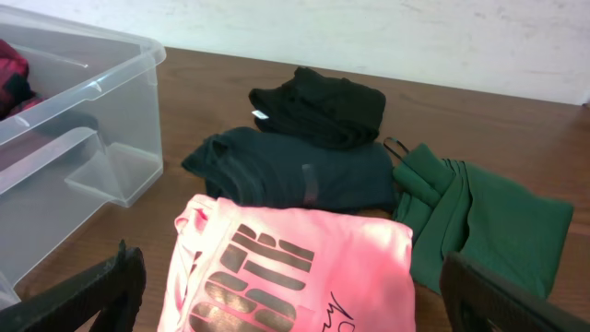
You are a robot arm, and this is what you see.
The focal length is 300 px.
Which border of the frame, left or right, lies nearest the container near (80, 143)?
left
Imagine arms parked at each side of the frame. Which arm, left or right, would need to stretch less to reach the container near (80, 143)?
left
